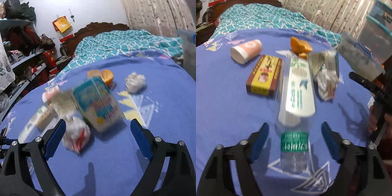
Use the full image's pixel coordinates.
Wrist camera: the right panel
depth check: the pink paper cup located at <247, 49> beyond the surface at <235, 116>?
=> Yes.
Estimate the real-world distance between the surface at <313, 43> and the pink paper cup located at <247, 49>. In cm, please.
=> About 43.8 centimetres.
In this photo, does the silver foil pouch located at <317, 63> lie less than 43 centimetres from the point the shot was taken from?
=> Yes.
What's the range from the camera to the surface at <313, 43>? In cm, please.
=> It's about 50.0 centimetres away.
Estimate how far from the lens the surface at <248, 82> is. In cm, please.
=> Its depth is about 16.5 centimetres.
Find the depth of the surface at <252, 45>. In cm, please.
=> It's roughly 21.7 centimetres from the lens.
